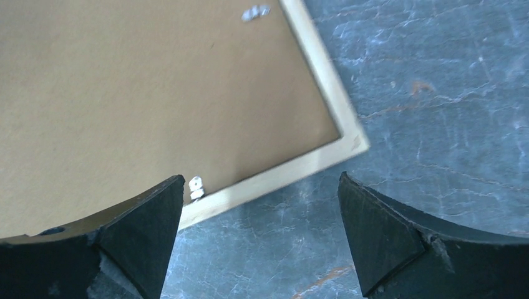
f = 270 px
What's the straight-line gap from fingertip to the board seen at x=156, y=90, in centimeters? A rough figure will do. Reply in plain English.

About 13 centimetres straight-line.

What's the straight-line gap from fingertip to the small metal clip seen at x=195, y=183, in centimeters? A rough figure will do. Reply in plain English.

About 9 centimetres straight-line.

